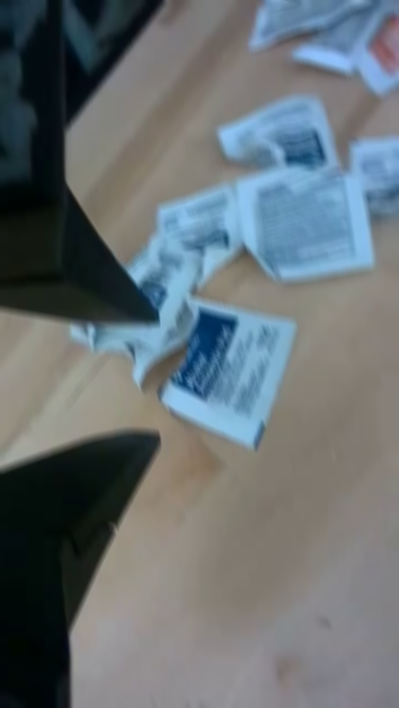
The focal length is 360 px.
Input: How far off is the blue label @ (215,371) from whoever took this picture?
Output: approx. 14.4 cm
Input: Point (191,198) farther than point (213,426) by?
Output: approx. 3.6 cm
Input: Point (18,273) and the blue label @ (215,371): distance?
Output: approx. 9.6 cm
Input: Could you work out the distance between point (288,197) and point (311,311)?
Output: approx. 5.0 cm
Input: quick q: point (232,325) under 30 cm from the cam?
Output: yep
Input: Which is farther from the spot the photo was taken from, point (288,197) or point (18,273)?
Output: point (288,197)
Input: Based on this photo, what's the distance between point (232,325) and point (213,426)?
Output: approx. 4.1 cm
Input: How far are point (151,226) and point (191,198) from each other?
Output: approx. 2.5 cm
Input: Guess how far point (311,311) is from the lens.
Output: approx. 13.7 cm
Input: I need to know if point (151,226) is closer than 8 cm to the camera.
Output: nope
